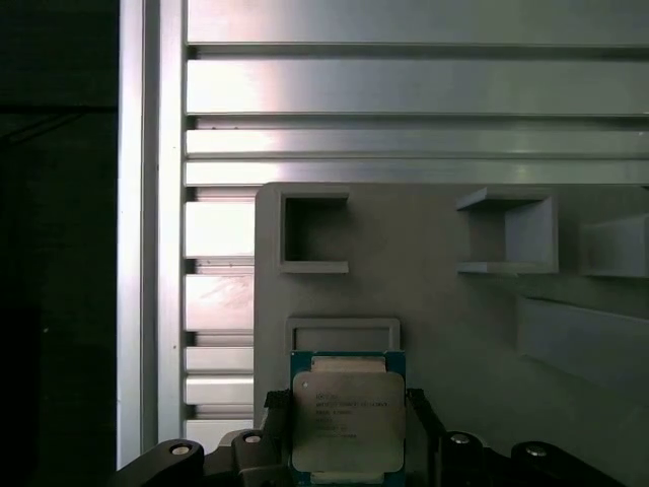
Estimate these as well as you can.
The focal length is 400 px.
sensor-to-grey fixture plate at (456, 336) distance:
215mm
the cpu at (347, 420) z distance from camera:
149mm
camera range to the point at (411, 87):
225mm
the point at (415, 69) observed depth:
225mm
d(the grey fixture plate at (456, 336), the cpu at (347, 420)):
93mm
